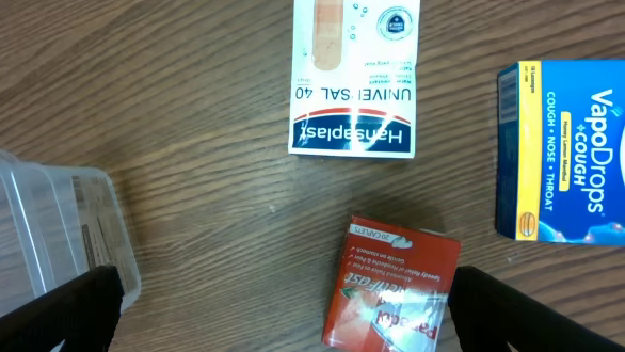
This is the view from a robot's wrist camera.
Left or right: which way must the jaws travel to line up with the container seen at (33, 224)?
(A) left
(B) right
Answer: A
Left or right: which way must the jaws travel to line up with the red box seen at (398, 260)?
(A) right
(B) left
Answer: A
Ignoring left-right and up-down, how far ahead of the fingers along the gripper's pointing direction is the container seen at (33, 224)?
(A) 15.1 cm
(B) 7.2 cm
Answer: B
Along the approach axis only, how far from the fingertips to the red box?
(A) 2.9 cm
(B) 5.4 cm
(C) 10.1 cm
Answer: C
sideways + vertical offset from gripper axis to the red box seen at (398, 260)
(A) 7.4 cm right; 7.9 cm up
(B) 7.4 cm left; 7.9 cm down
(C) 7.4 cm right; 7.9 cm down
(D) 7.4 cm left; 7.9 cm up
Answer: C
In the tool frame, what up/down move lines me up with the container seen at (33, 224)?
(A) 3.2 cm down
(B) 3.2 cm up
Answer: A
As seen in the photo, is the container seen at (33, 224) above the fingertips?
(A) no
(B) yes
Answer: B
